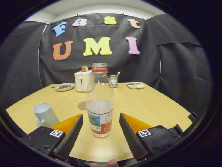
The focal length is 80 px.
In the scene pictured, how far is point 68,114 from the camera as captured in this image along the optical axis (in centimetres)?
27.7

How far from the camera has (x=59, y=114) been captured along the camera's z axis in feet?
0.865

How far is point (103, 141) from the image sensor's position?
16.3 centimetres

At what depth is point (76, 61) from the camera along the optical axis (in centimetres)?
81.3

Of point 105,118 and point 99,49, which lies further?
point 99,49

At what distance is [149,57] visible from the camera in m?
0.854

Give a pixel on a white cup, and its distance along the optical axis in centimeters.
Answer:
(45, 115), 14.6 centimeters

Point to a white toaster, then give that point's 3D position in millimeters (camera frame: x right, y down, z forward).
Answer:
(82, 81), at (-197, -21, 504)

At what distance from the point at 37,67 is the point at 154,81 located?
1.709m

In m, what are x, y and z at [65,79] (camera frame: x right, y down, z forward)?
(-0.577, -0.068, 0.835)

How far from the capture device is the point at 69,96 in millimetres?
449

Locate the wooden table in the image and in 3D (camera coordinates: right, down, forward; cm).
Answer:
[149,106], at (20.8, 13.3, 34.2)

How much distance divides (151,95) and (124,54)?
2.024 feet

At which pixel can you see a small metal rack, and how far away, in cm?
(114, 81), 65.4 cm

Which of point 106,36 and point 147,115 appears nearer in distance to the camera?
point 147,115

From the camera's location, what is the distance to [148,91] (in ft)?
1.725

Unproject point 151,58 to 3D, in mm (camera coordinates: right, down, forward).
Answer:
(546, -381, 856)

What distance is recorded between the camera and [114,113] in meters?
0.304

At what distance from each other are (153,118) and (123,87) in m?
0.404

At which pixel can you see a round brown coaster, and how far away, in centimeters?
(82, 105), 35.8 centimeters

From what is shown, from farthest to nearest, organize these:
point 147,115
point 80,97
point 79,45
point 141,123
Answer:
point 79,45 > point 80,97 > point 147,115 > point 141,123

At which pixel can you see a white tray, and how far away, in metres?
(135, 85), 0.643 metres

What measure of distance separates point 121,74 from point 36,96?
3.052 feet
